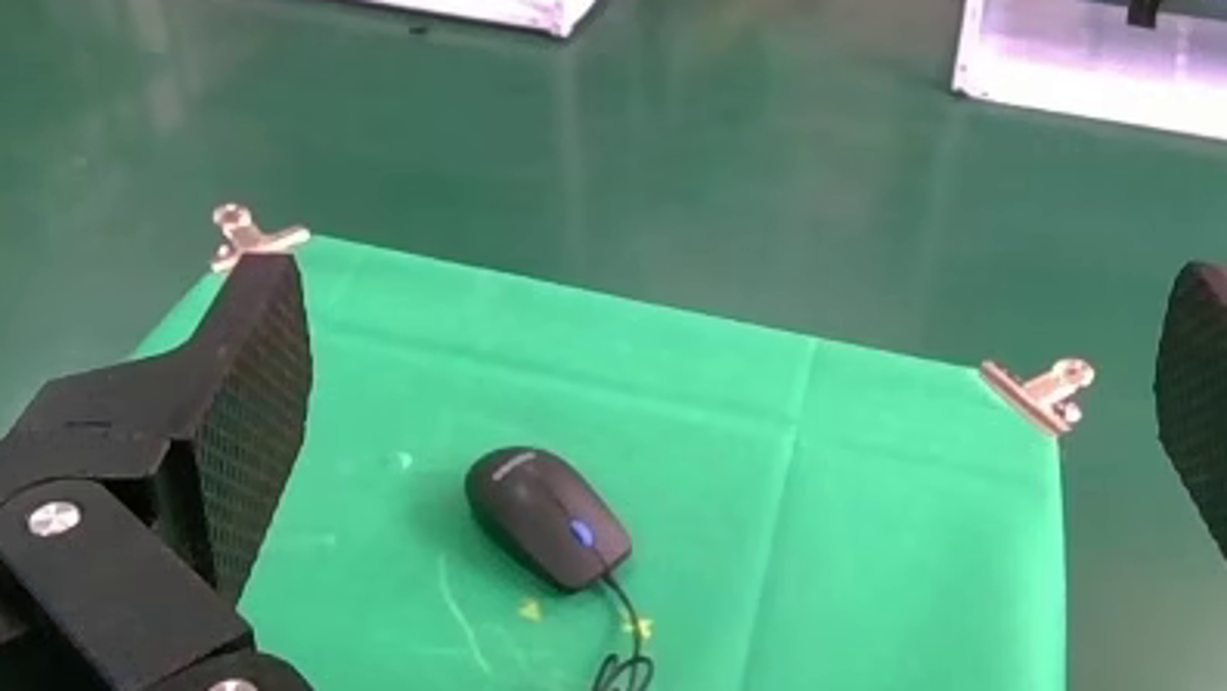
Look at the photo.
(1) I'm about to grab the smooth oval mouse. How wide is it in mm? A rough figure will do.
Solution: I'd say 53 mm.
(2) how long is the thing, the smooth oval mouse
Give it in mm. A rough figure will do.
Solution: That's around 88 mm.
